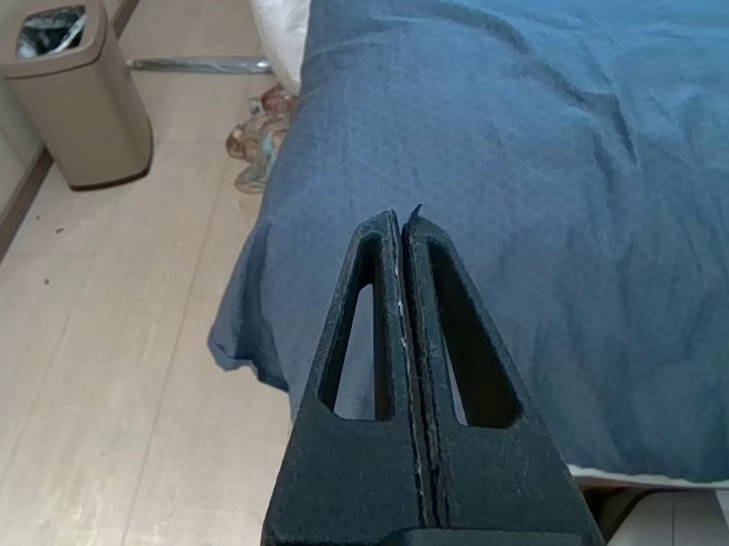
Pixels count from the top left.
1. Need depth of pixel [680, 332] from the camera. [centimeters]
The depth is 38.1 cm.
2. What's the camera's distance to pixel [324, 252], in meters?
I'd estimate 0.383 m.
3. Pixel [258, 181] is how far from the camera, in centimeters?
124.0 cm.
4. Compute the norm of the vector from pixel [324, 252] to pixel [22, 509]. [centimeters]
Just about 81.0 cm.
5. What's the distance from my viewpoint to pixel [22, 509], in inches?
I'd estimate 35.8 in.
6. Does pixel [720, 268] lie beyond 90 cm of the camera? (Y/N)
N.
